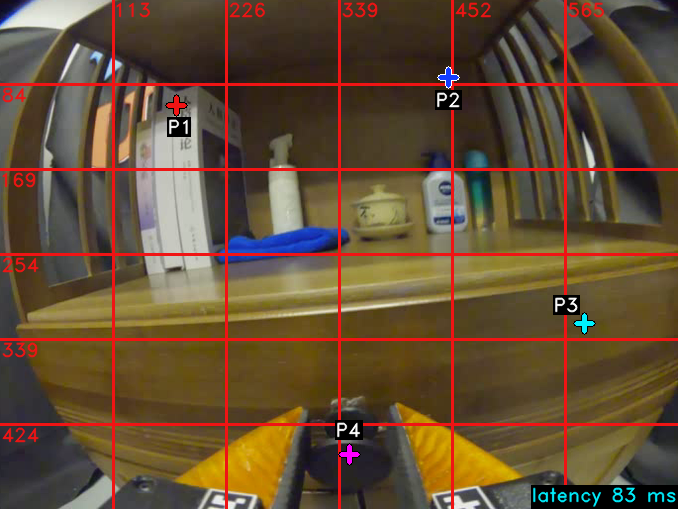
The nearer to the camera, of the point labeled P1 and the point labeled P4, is the point labeled P4.
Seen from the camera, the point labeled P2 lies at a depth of 18in.
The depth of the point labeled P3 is 5in.
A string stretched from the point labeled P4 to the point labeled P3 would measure 5in.
